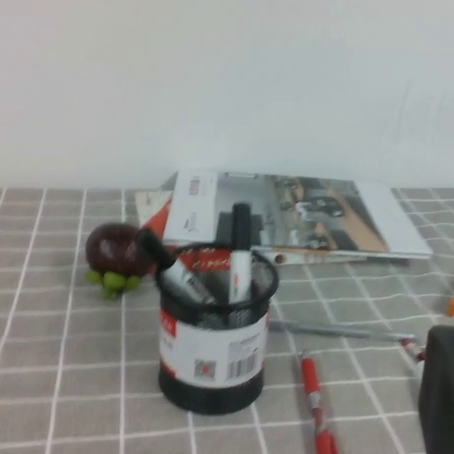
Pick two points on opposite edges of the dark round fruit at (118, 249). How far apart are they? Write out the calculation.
Actual span: about 5.0 cm
Opposite edges: (118, 223), (118, 273)
Span in pixels = 273 - 223 = 50 px
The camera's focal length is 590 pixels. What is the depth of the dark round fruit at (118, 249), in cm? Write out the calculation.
Distance = focal length * actual span / span in pixels = 590 * 5.0 / 50 = 59.0 cm
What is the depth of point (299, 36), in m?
0.711
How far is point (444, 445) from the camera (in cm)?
10.3
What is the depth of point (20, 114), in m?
0.721
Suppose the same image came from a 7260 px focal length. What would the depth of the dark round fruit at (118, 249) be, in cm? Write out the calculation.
Distance = focal length * actual span / span in pixels = 7260 * 5.0 / 50 = 726.0 cm
